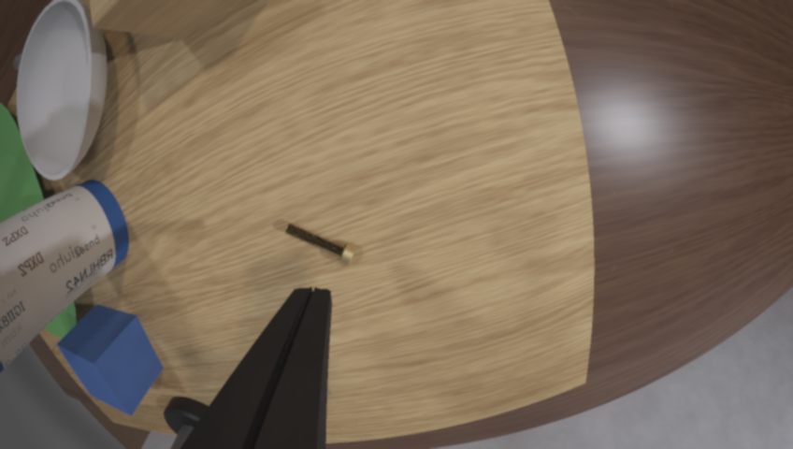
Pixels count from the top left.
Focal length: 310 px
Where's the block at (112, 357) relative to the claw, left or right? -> Left.
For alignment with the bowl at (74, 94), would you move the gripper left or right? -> Left.
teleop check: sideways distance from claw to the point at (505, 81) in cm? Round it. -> 7 centimetres right.
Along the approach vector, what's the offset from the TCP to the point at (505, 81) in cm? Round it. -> 7 centimetres.
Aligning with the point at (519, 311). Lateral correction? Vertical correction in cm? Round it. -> 10 centimetres right, 6 centimetres down.
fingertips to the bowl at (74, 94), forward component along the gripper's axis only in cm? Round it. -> 7 centimetres.
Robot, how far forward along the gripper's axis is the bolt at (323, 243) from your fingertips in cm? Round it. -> 6 centimetres.
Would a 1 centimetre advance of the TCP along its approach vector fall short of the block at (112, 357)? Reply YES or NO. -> YES.
